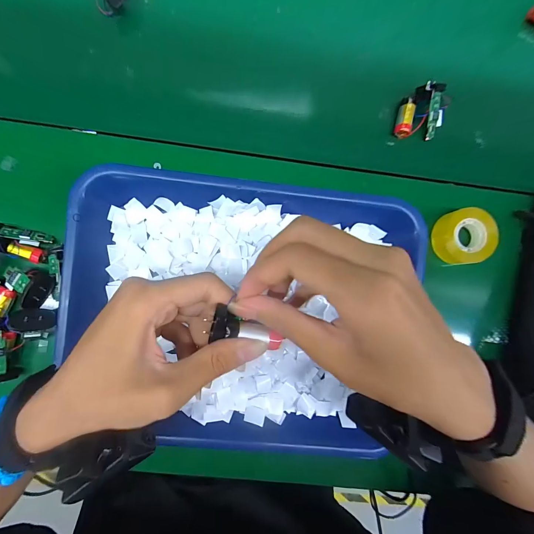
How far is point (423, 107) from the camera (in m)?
0.28
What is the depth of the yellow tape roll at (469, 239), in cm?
29.1
